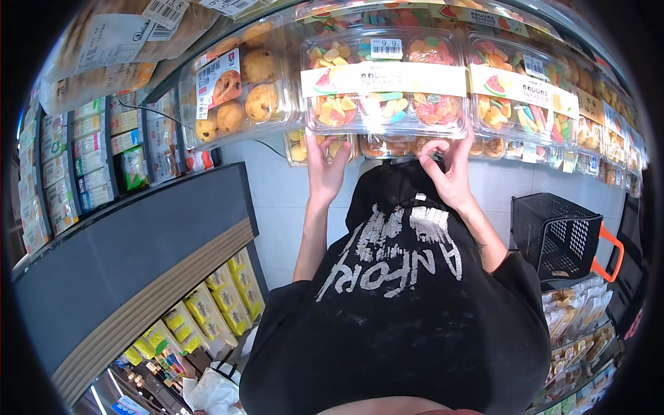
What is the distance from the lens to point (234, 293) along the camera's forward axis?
5.037ft

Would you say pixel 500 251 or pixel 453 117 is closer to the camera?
pixel 453 117

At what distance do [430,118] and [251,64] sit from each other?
24.9 centimetres

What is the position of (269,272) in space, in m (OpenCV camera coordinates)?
(-0.572, 0.511, 1.853)

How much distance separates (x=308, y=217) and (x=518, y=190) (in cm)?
141.4

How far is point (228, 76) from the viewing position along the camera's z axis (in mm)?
221

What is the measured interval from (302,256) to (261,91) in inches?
10.90

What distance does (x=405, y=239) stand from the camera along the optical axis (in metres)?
0.288

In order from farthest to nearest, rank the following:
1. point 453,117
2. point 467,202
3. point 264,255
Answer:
point 264,255 > point 467,202 > point 453,117

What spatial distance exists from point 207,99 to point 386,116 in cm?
26.2

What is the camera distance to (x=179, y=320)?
1010 mm

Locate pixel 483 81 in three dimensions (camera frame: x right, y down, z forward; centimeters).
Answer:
(19.1, -16.9, 17.3)

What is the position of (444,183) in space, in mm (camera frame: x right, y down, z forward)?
(150, -45, 252)

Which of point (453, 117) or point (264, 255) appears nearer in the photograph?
point (453, 117)

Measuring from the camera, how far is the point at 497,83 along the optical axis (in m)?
0.166

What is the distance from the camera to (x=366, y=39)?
0.653 feet

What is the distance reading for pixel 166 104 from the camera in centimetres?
95.3

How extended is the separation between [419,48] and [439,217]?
266 millimetres

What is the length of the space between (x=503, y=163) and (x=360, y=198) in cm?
117.8

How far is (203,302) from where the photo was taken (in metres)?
1.210

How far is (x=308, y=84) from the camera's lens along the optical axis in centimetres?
24.7

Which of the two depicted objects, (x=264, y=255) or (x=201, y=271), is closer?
(x=201, y=271)

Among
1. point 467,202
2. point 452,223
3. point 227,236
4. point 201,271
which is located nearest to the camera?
point 467,202
